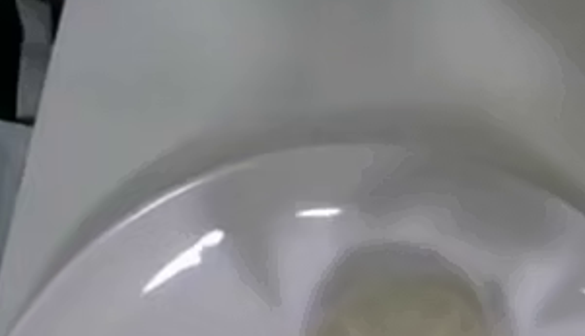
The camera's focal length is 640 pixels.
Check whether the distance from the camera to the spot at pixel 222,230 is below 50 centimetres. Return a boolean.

True

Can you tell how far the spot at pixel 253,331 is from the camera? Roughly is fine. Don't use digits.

Twenty-six centimetres

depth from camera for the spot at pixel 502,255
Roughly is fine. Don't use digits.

Twenty-five centimetres

